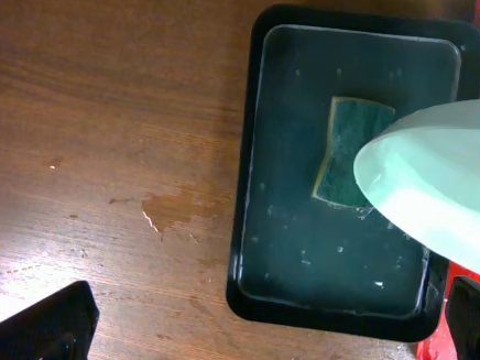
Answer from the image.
the black tray at (250,194) L/R of the fingertips = left
the black tray at (250,194) forward separation from the fingertips along the gripper's axis (centimeters) = 22
